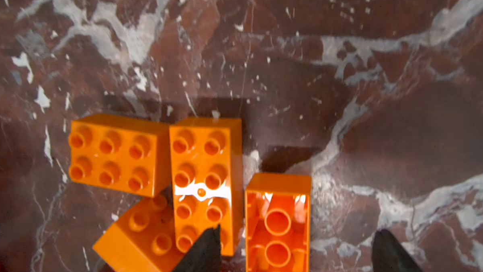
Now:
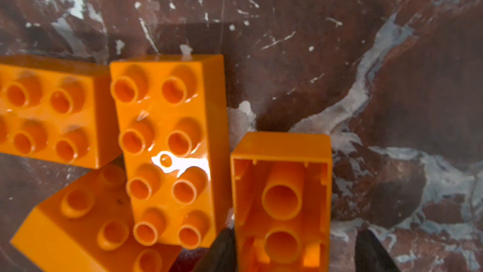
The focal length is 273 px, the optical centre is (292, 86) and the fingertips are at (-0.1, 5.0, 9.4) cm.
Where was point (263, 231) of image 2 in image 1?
[264, 244]
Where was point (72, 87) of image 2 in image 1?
[143, 142]
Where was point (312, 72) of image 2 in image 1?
[301, 132]
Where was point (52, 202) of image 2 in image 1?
[123, 219]
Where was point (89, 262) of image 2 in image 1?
[147, 263]
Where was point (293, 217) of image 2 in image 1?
[285, 234]
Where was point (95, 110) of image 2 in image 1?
[156, 157]
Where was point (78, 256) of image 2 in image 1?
[140, 258]
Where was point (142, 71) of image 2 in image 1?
[191, 133]
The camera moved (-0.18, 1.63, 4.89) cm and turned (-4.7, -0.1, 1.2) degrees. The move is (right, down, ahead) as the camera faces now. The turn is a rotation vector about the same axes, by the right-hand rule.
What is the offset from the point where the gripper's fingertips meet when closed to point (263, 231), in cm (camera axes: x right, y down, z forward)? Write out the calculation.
Match in image 1: (264, 244)
Lens distortion: small, but non-square pixels can throw off triangulation
Depth ≈ 9.1 cm
Right of the camera ≈ -1.0 cm
Down from the camera ≈ 4.6 cm
Offset = (right, down, depth) - fingertips = (-1.0, 4.6, 9.1) - (-0.1, 5.0, 9.4) = (-0.9, -0.4, -0.3) cm
If I closed now, would that point be between the fingertips? yes
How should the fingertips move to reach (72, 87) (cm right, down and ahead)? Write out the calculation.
Match in image 1: (143, 142)
Lens distortion: small
Corrected for the turn = (143, 142) rotated by (4.7, 0.1, -1.2) degrees = (147, 122)
Disparity in x = 147 - 72 = 75 px
Pixels from centre = 147 - 292 = -145 px
Depth = (focal length * move right - pixels from centre * move ahead) / disparity = (273 * (-0.18) - (-145) * 4.89) / 75 = (-49.14 - (-709.05)) / 75 = 659.91 / 75 = 8.8 cm
Right of the camera = (x - centre x) * depth / focal length = (72 - 292) * 8.8 / 273 = -7.1 cm
Down from the camera = (y - centre y) * depth / focal length = (87 - 86) * 8.8 / 273 = 0.0 cm
Offset = (right, down, depth) - fingertips = (-7.1, 0.0, 8.8) - (-0.1, 5.0, 9.4) = (-7.0, -5.0, -0.6) cm
If I closed now, would that point be between the fingertips? no
